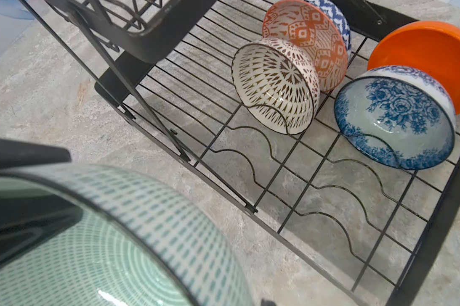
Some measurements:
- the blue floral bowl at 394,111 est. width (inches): 4.6
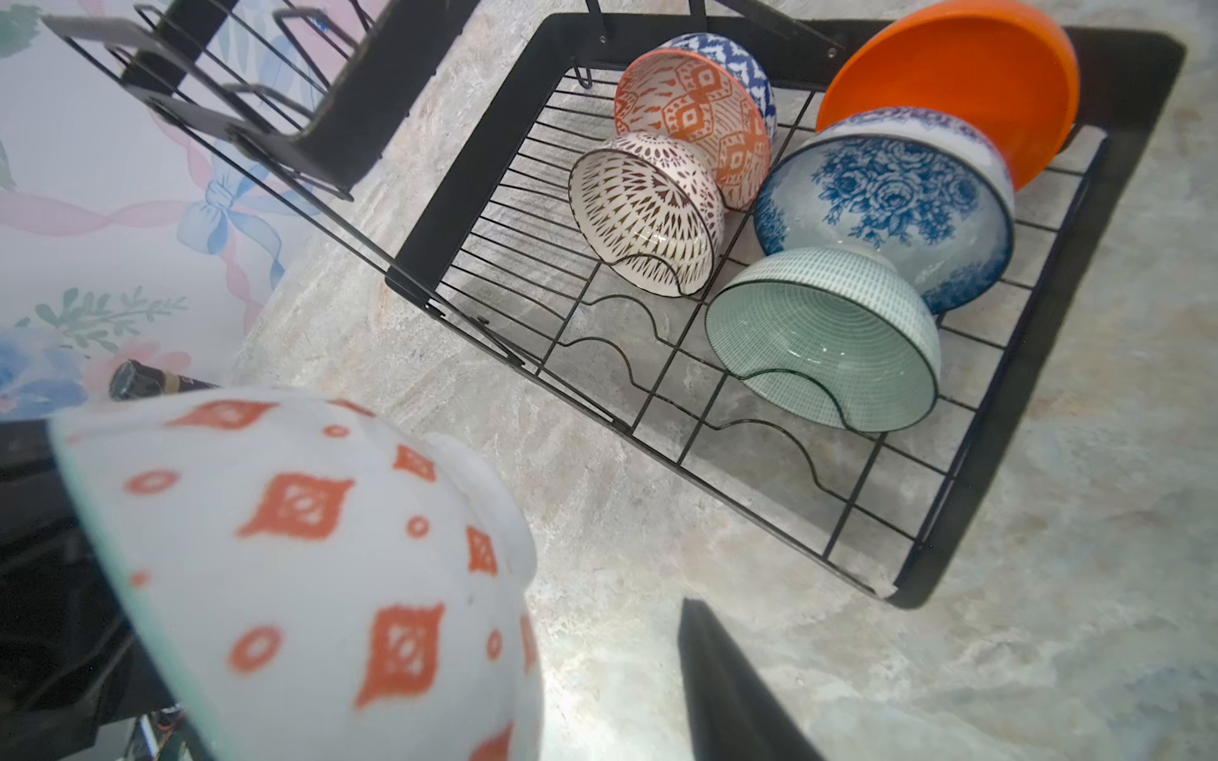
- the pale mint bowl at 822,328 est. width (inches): 4.4
